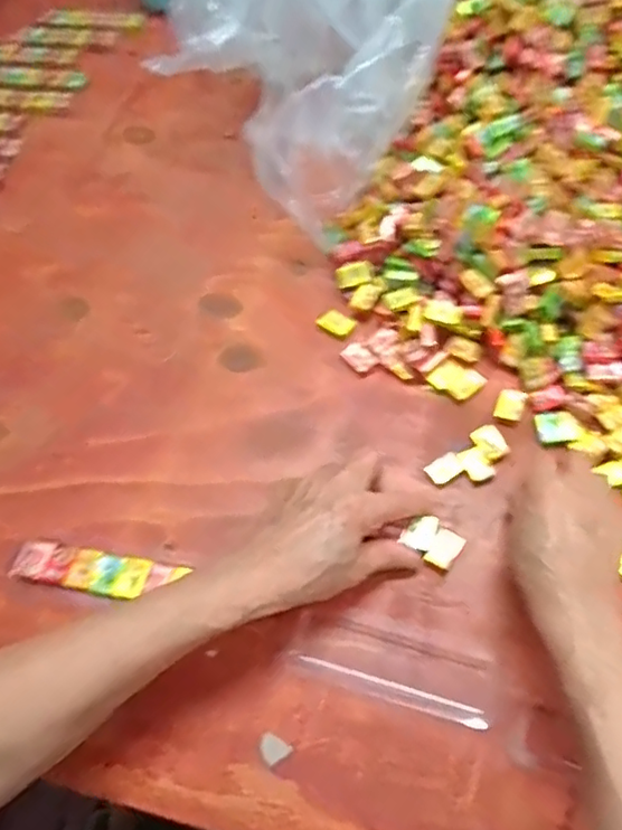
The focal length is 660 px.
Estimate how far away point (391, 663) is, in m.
0.412
